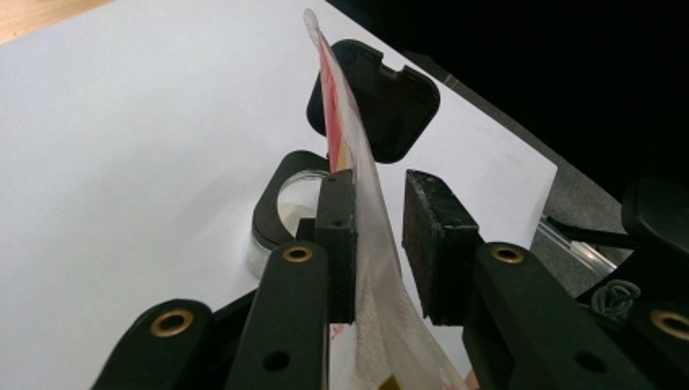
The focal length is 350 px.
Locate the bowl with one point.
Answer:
(296, 195)

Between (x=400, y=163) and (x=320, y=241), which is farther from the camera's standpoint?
(x=400, y=163)

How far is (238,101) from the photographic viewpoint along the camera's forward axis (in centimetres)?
35.0

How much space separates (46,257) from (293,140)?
0.694 ft

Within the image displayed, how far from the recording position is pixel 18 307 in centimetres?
22.3

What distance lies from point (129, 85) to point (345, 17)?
0.910ft

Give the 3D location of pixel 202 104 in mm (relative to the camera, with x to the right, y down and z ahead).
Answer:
(-136, -86, 336)

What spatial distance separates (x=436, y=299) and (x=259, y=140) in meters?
0.284

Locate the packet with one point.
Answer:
[358,163]

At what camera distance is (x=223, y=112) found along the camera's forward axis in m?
0.339

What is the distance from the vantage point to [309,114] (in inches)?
9.27

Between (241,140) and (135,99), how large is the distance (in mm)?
100

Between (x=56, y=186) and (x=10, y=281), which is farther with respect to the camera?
(x=56, y=186)

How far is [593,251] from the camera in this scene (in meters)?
1.312

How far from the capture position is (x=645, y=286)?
13.71 inches

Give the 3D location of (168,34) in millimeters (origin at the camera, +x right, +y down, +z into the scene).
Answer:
(-183, -166, 363)

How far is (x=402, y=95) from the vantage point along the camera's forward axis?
0.205 metres

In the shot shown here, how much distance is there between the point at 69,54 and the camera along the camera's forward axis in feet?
1.044

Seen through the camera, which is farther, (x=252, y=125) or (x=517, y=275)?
(x=252, y=125)
